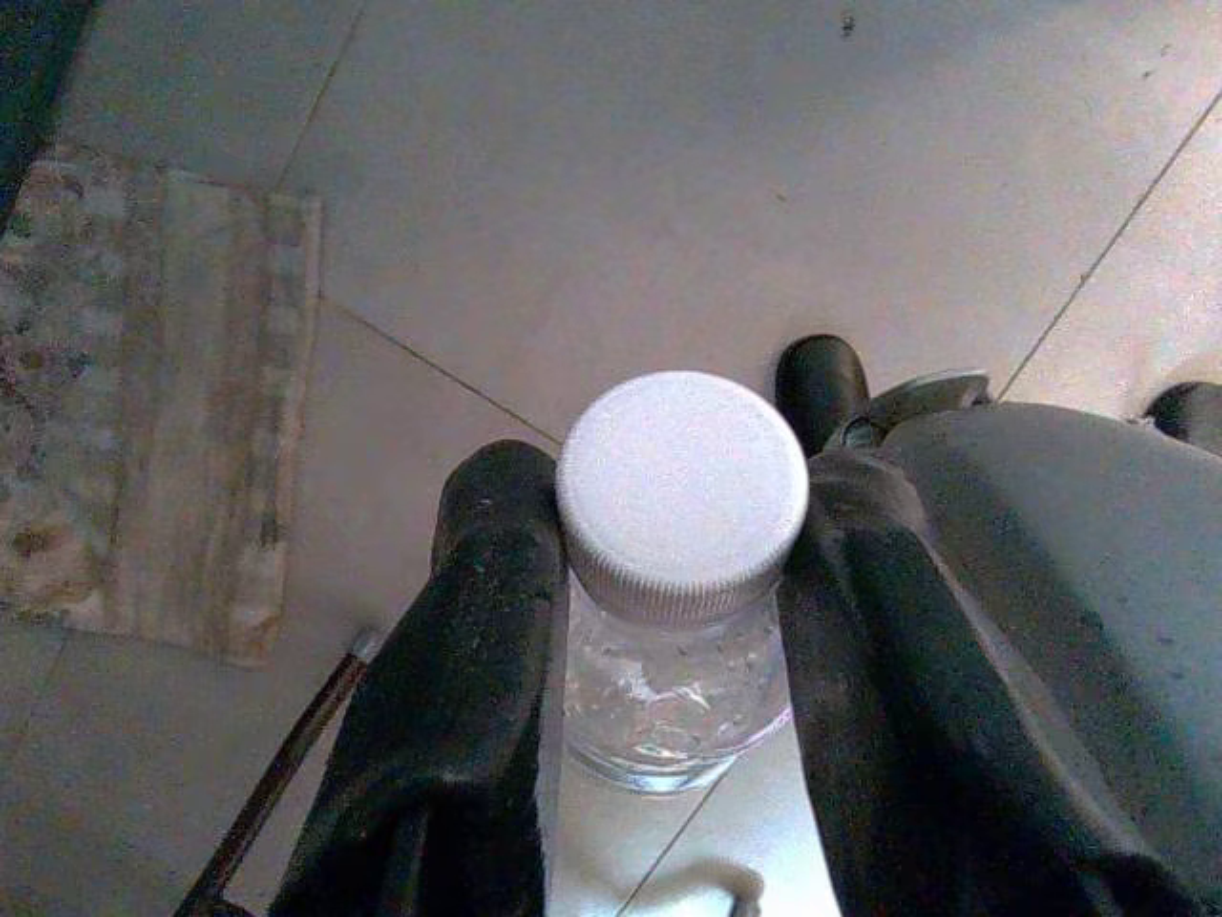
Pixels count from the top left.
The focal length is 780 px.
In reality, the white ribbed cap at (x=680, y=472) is 2.6 cm wide.
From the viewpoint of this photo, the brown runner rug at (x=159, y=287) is 68.0 cm away.
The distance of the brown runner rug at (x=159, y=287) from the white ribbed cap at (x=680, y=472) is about 73.9 cm.
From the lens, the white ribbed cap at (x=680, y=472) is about 8.4 cm away.
